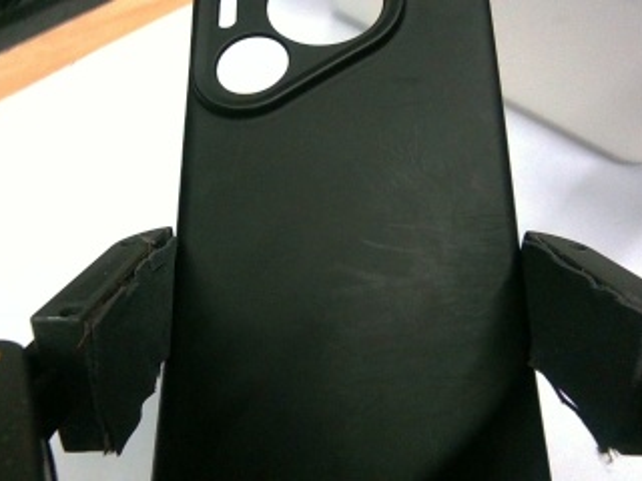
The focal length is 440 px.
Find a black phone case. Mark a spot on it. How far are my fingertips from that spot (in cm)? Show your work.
Where the fingertips would meet: at (342, 269), depth ≈ 11.4 cm
Black phone case: at (350, 375), depth ≈ 8.9 cm
Forward = object depth - fingertip depth = 8.9 - 11.4 = -2.5 cm
Right of the fingertips ≈ 0.0 cm
Down from the fingertips ≈ 2.0 cm
Total distance = sqrt(forward^2 + right^2 + down^2) = sqrt((-2.5)^2 + 0.0^2 + 2.0^2) = 3.2 cm
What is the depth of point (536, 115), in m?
0.28
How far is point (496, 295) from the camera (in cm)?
9.2
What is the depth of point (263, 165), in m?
0.10
